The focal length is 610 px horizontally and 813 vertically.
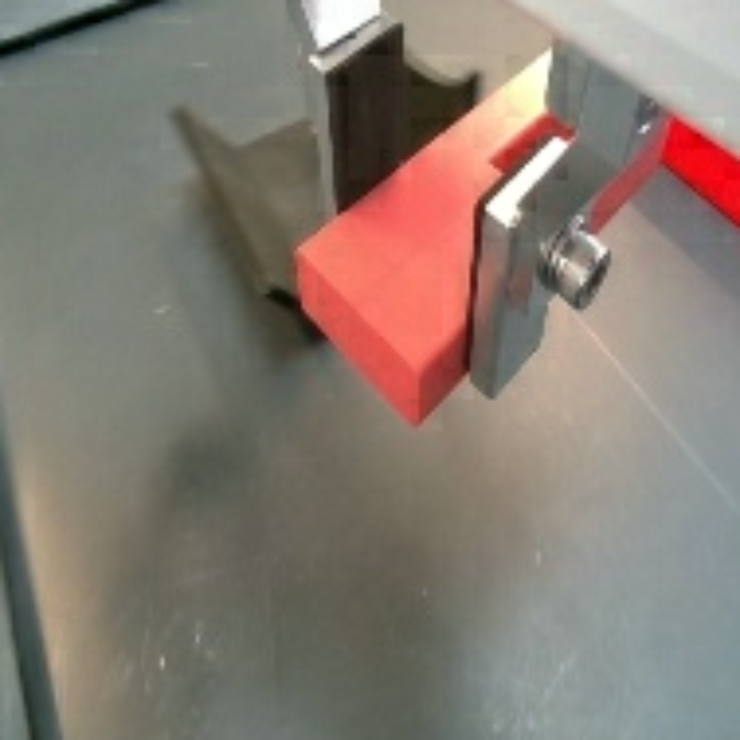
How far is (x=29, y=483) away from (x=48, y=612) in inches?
1.90

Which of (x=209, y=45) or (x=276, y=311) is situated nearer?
(x=276, y=311)

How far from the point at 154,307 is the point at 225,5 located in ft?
0.752

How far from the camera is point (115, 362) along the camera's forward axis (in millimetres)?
286

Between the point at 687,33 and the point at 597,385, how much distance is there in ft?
0.698

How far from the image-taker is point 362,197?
0.162 metres

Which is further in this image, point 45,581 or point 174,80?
point 174,80

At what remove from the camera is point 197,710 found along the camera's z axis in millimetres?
205

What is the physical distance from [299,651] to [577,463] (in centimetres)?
12.2

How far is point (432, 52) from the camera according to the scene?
1.334 feet

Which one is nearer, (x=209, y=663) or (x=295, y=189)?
(x=209, y=663)

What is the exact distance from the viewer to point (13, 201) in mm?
350

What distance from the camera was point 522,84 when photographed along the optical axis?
0.607 ft

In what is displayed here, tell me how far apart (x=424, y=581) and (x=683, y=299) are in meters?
0.167

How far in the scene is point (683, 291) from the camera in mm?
289

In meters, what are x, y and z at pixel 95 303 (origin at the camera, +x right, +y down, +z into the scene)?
(-0.134, -0.024, 0.306)

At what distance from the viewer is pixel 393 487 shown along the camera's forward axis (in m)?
0.244

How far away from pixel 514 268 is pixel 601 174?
20 mm

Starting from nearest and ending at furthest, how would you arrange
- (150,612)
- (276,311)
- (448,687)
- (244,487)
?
(448,687), (150,612), (244,487), (276,311)

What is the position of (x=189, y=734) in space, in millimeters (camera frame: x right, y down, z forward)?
(-60, 91, 201)

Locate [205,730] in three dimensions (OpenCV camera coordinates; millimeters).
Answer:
(-55, 90, 202)

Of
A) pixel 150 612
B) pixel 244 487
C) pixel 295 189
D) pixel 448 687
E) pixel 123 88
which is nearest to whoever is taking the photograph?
pixel 448 687

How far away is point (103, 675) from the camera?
0.699 feet
